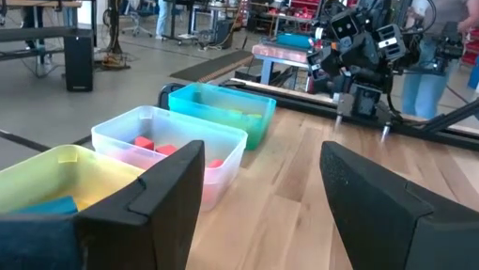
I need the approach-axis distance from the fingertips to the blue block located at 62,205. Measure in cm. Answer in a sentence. In the gripper's forward direction, the gap from the tips to the blue block located at 62,205 measures 14.8 centimeters.
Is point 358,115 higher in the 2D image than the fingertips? Yes.
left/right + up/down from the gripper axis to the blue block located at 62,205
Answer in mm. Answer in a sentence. The gripper should go 186 millimeters to the left and 140 millimeters down.
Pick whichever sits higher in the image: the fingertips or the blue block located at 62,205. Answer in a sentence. The fingertips are higher in the image.
